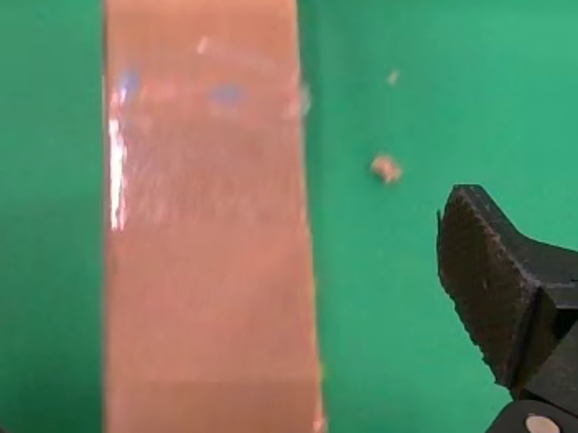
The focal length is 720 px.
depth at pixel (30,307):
40.6 centimetres
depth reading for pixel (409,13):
46.2 centimetres
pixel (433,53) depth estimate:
45.8 centimetres
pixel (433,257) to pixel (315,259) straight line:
6.7 centimetres
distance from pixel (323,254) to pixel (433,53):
14.4 centimetres
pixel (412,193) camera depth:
43.9 centimetres
